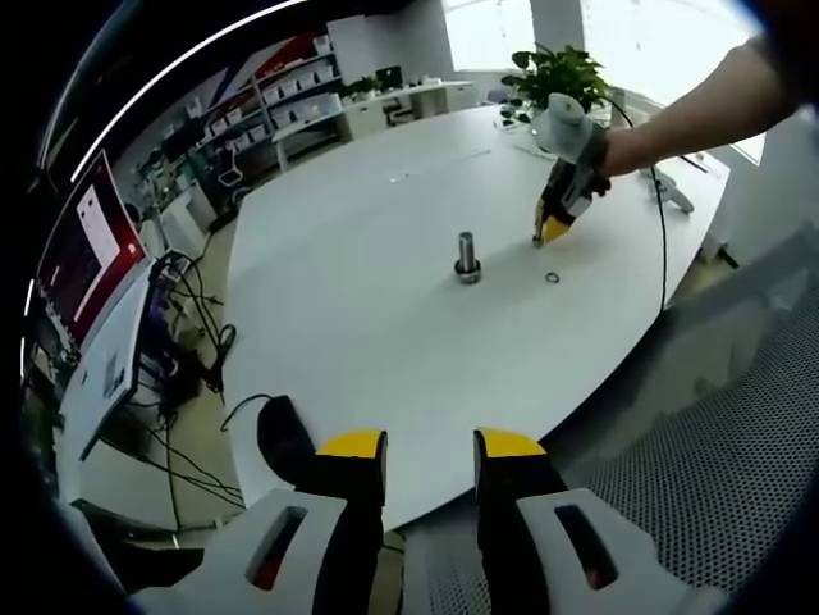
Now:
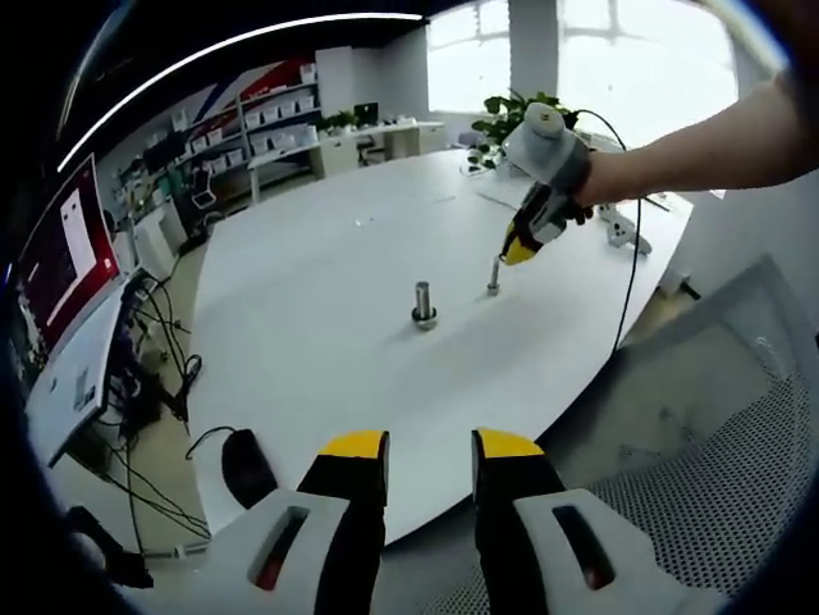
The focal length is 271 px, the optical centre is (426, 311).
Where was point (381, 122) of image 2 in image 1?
[406, 84]
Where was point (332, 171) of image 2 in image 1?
[360, 134]
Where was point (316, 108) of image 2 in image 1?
[336, 76]
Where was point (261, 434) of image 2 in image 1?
[298, 399]
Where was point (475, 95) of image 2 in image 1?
[500, 52]
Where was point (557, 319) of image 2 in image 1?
[602, 275]
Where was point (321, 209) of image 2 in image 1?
[352, 170]
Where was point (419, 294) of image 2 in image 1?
[462, 244]
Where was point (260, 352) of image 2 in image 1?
[296, 316]
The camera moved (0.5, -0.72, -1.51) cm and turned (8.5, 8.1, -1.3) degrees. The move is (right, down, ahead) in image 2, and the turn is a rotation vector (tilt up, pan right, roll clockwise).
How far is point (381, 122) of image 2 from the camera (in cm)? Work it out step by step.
In image 1: (406, 84)
Lens distortion: too large to triangulate
Depth by eye: about 307.6 cm
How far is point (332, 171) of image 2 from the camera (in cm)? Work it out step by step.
In image 1: (360, 134)
Lens distortion: too large to triangulate
Depth by eye: about 257.2 cm
